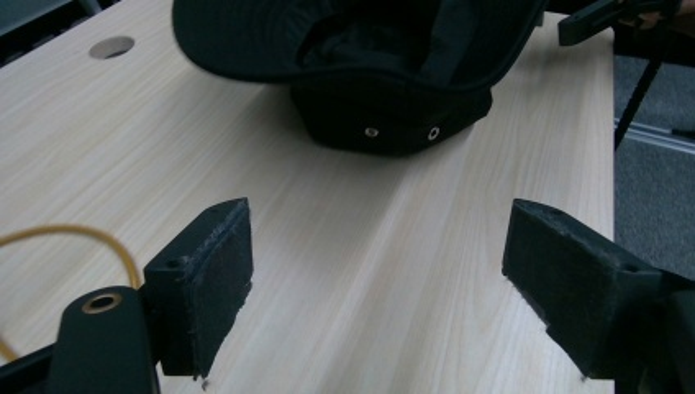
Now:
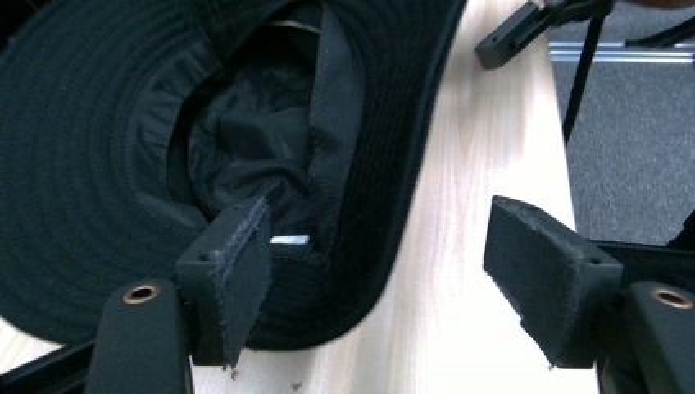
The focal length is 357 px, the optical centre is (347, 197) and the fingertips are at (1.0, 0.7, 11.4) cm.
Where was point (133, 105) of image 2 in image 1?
[282, 10]
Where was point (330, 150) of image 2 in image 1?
[443, 52]
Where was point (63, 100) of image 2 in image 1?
out of view
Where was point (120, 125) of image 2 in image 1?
[272, 18]
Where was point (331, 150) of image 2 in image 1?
[444, 52]
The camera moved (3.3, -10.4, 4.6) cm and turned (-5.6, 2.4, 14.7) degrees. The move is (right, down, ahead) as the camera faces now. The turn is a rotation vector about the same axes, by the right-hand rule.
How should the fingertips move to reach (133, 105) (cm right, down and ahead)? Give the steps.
Same point in image 1: (282, 10)
Lens distortion: small
With the camera's turn undone = (282, 10) rotated by (5.6, -2.4, -14.7) degrees = (209, -12)
Shift in y = -12 − 105 = -117 px
Pixels from centre = -12 − 197 = -209 px
Depth = (focal length × move down − pixels from centre × move ahead) / shift = (357 × (-10.4) − (-209) × 4.6) / (-117) = (-3712.8 − (-961.4)) / (-117) = -2751.4 / (-117) = 23.5 cm
Right of the camera = (x − centre x) × depth / focal length = (133 − 347) × 23.5 / 357 = -14.1 cm
Down from the camera = (y − centre y) × depth / focal length = (105 − 197) × 23.5 / 357 = -6.1 cm
From the fingertips = (right, down, depth) − fingertips = (-14.1, -6.1, 23.5) − (1.0, 0.7, 11.4) = (-15.1, -6.8, 12.1) cm
Would the fingertips close on that exact spot? no
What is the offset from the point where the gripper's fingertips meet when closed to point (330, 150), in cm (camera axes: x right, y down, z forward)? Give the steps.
Same point in image 1: (443, 52)
Lens distortion: small
With the camera's turn undone = (443, 52) rotated by (5.6, -2.4, -14.7) degrees = (386, -8)
Shift in y = -8 − 150 = -158 px
Pixels from centre = -8 − 197 = -205 px
Depth = (focal length × move down − pixels from centre × move ahead) / shift = (357 × (-10.4) − (-205) × 4.6) / (-158) = (-3712.8 − (-943)) / (-158) = -2769.8 / (-158) = 17.5 cm
Right of the camera = (x − centre x) × depth / focal length = (330 − 347) × 17.5 / 357 = -0.8 cm
Down from the camera = (y − centre y) × depth / focal length = (150 − 197) × 17.5 / 357 = -2.3 cm
From the fingertips = (right, down, depth) − fingertips = (-0.8, -2.3, 17.5) − (1.0, 0.7, 11.4) = (-1.8, -3.0, 6.1) cm
Would the fingertips close on that exact spot? no
